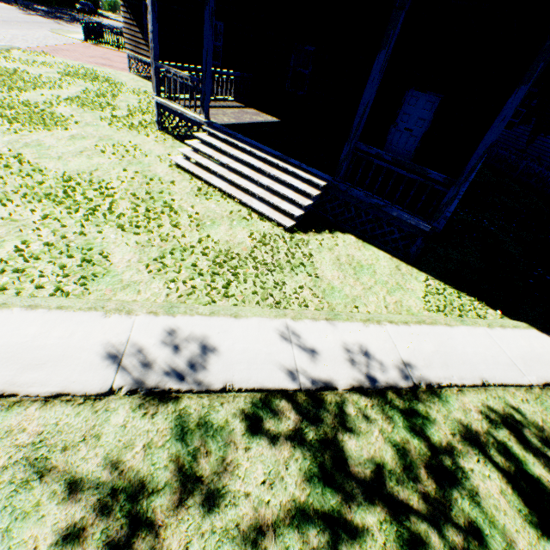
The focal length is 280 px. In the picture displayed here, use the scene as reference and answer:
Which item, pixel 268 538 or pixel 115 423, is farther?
pixel 115 423

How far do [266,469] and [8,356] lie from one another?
3157 millimetres

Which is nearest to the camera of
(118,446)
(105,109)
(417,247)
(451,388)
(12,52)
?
(118,446)

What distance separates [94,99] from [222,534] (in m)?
15.2

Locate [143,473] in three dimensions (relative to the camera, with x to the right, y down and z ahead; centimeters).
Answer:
(-125, 187, 260)

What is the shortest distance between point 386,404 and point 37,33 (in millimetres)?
32712

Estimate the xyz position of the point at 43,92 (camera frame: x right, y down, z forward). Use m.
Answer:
(-9.15, -7.22, 10.87)

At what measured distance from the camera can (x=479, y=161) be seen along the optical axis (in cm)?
518

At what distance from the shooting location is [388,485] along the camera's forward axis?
116 inches

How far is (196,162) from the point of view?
870 centimetres

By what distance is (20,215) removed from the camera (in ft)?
16.7

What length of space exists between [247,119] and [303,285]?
8.05m

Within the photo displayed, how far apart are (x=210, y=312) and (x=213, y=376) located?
105cm

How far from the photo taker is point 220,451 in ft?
9.39

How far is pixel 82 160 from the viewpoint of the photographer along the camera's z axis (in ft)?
23.8

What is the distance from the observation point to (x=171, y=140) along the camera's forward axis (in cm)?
984

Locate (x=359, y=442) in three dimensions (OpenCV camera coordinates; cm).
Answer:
(99, 196, 323)

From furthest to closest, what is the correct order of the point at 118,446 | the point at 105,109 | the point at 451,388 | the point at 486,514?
the point at 105,109, the point at 451,388, the point at 486,514, the point at 118,446

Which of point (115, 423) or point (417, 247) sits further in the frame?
point (417, 247)

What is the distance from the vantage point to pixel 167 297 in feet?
14.4

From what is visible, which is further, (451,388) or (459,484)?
(451,388)

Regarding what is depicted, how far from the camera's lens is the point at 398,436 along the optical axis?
3.38 meters

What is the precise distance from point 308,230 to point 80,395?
218 inches
